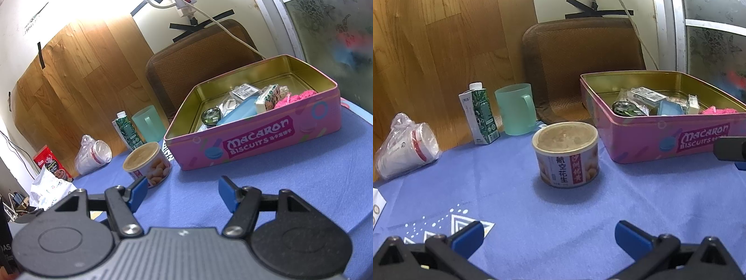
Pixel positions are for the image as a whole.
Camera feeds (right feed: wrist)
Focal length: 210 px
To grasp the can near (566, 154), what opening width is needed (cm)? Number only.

7.3

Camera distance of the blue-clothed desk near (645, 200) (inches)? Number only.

8.4

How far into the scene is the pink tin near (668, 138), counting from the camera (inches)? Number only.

9.8

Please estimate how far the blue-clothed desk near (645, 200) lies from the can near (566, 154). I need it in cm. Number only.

10.4

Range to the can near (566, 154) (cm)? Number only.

22.8

